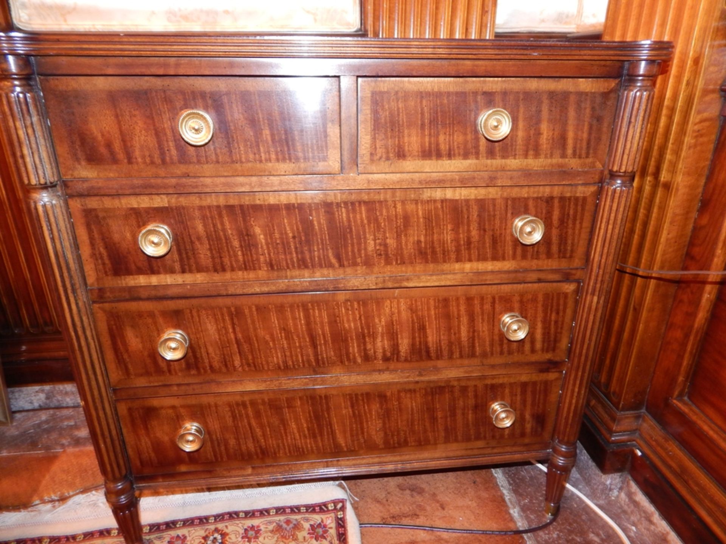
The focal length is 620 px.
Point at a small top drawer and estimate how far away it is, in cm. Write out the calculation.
Pixel: (162, 125)
Endpoints: (51, 125), (338, 127)
Apparent span = √((338 − 51)² + (127 − 125)²) = 287 px
Physical span ≈ 40.4 cm
Distance from the camera = focal length × physical span / apparent span = 620 × 40.4 / 287 = 87.3 cm
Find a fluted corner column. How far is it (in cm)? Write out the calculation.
Pixel: (599, 268)
Endpoints: (549, 510), (643, 61)
Apparent span = √((643 − 549)² + (510 − 61)²) = 459 px
Physical span ≈ 73.3 cm
Distance from the camera = focal length × physical span / apparent span = 620 × 73.3 / 459 = 99.0 cm
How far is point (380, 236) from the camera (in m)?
0.953
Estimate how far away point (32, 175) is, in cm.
84.2
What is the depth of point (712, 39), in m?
0.998
